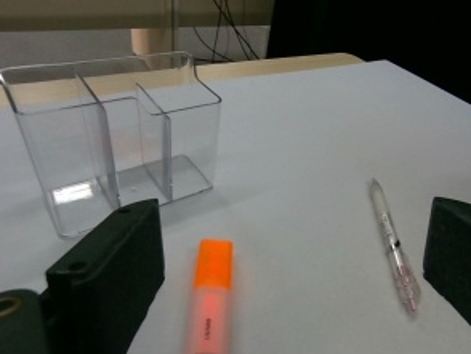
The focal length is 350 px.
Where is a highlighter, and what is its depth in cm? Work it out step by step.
Pixel: (209, 313)
Edge pixels: (191, 310), (229, 312)
Size in the image = sqrt((229 - 191)^2 + (312 - 310)^2) = 38 px
Physical size ≈ 2.3 cm
Depth = focal length * physical size / size in the image = 350 * 2.3 / 38 = 21.2 cm
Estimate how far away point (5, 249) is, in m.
0.24
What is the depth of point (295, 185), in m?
0.34
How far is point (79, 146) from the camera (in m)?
0.21
